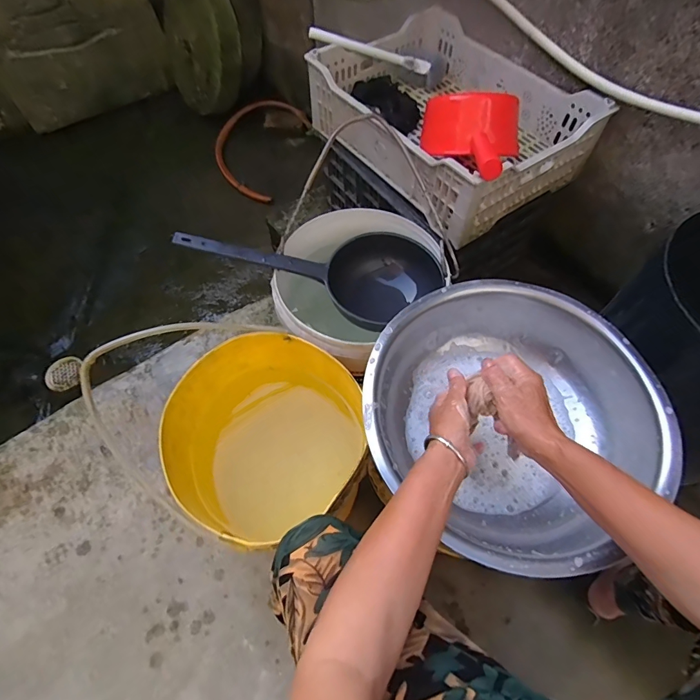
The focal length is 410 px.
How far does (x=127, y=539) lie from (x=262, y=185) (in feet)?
4.127

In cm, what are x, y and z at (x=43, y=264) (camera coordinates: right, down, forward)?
(-103.9, -29.0, 137.6)

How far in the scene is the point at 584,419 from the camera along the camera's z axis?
0.565m

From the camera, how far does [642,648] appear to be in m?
0.737

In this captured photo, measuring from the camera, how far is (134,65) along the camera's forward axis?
1.755 metres

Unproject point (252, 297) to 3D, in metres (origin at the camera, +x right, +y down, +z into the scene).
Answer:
(-0.334, -0.179, 1.386)

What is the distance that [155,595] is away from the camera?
79.1cm

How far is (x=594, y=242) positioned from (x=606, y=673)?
897 mm

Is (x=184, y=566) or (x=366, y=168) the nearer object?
(x=184, y=566)

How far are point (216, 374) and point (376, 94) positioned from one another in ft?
2.599

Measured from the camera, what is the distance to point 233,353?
2.182 ft

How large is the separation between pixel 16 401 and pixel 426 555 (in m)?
1.355

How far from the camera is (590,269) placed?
104.7 cm

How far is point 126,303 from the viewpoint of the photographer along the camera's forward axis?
1.391m

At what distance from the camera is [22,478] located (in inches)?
35.11

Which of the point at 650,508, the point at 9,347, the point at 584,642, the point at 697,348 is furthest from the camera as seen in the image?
the point at 9,347

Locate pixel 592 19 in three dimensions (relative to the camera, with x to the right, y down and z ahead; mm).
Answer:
(457, -622, 764)

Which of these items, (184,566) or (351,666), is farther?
(184,566)

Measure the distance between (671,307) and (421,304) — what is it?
1.125 feet

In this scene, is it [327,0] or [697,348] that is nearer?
[697,348]

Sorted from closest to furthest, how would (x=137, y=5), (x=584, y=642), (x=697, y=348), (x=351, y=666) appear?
(x=351, y=666) → (x=697, y=348) → (x=584, y=642) → (x=137, y=5)

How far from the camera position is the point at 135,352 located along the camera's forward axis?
129.2 centimetres

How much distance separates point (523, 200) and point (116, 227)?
4.908 feet
